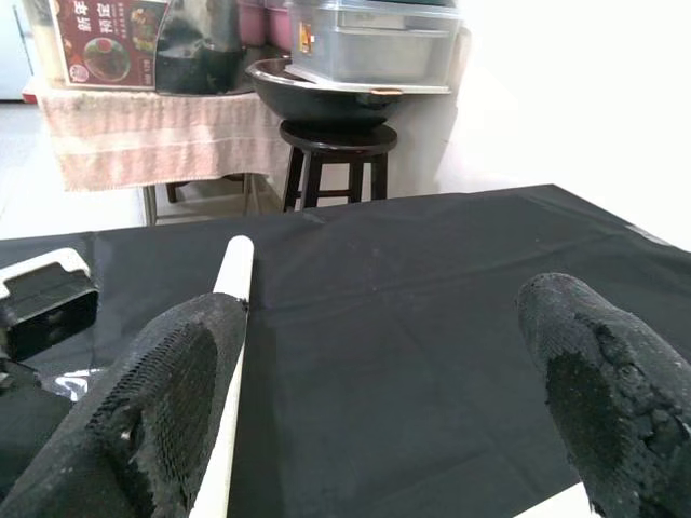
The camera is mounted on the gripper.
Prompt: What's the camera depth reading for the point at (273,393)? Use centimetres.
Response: Estimated at 32cm.

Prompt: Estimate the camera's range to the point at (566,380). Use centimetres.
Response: Its depth is about 8cm.

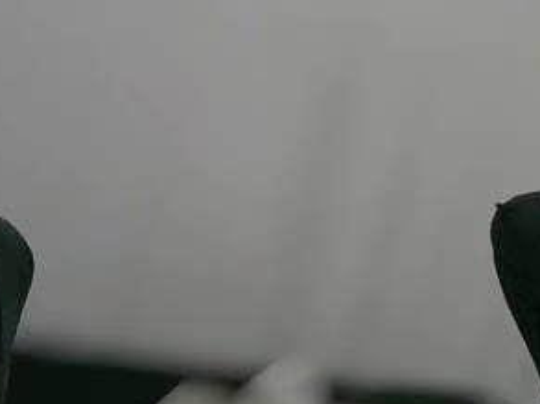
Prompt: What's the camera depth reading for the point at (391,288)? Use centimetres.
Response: Estimated at 82cm.

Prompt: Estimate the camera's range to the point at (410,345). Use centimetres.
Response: Its depth is about 85cm.

